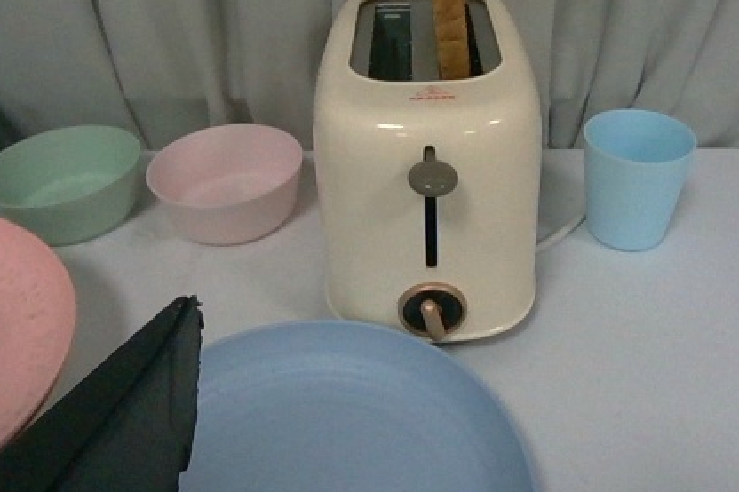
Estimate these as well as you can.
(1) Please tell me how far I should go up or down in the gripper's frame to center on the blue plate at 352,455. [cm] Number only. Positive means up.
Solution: -25.2
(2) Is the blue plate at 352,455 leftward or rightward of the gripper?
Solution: left
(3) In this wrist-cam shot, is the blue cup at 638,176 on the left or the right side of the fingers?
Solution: right
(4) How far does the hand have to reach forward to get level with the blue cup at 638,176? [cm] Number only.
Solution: 31.5
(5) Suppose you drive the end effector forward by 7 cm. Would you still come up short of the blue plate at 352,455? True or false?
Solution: True
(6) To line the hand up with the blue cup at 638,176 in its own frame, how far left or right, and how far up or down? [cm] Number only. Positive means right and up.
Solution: (14.5, -18.3)
